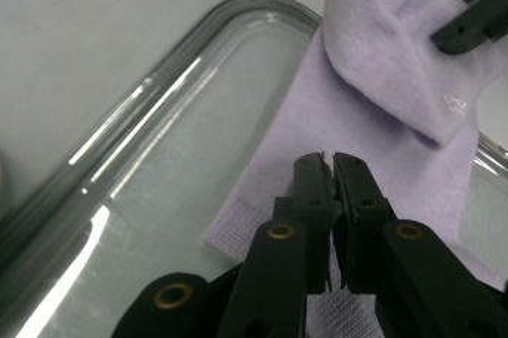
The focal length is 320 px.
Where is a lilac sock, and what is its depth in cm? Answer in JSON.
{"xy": [373, 105], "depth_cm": 12.2}
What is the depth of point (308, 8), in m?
0.14
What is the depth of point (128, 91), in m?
0.11
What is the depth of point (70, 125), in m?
0.10
